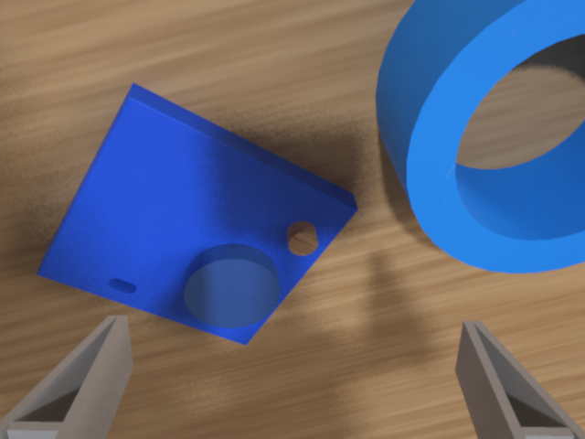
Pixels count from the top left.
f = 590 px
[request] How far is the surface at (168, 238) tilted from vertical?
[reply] 90°
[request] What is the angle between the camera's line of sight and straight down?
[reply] 37°
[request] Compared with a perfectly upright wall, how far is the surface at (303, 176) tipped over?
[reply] 1°
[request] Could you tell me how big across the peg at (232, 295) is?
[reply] 4 centimetres
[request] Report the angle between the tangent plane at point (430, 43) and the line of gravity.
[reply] 0°
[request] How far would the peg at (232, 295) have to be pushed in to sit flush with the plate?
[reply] 1 centimetre
